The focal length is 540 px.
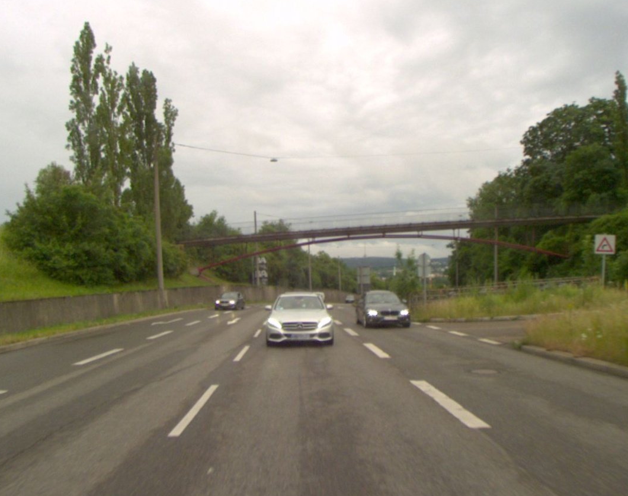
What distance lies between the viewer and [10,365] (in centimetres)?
1251

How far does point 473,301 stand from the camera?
23791 mm

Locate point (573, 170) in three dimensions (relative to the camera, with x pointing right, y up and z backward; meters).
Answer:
(27.99, 8.17, -59.78)

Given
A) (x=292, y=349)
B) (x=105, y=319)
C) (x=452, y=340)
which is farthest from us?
(x=105, y=319)

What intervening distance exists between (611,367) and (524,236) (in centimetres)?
6900

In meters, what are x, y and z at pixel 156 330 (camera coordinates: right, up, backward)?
(-6.41, -3.37, -21.40)

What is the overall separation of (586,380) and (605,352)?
3.44ft

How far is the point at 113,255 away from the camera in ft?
95.5

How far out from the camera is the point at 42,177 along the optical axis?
3200 cm

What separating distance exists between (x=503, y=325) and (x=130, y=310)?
19.2m

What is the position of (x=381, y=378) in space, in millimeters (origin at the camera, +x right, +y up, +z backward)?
(1209, -2401, -9727)

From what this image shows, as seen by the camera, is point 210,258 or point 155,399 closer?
point 155,399

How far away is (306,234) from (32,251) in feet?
99.3

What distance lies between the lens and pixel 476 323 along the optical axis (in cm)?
2181

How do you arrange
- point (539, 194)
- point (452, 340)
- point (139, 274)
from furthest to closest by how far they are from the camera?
point (539, 194), point (139, 274), point (452, 340)

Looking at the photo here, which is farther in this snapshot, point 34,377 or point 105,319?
point 105,319

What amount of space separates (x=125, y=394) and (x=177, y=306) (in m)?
28.7

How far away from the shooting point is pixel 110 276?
28605 millimetres

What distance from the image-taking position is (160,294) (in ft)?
114

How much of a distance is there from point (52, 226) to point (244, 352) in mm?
16803

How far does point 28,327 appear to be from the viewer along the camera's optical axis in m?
18.5

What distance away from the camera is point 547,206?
2844 inches

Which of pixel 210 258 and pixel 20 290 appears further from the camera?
pixel 210 258
